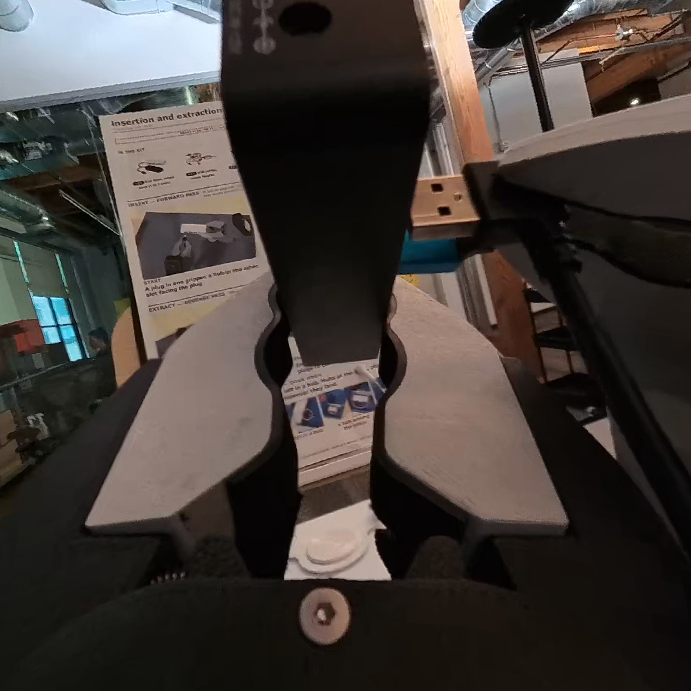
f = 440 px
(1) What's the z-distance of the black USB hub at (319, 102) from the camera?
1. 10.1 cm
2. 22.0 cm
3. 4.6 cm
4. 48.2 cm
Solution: 3
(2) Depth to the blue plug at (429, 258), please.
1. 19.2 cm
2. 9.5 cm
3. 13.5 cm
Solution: 2
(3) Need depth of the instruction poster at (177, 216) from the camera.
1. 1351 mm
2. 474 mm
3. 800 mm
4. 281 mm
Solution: 2
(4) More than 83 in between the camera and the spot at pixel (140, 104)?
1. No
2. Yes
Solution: 2
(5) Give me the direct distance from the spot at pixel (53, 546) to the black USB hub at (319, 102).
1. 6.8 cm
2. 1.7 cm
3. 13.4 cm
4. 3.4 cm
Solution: 1
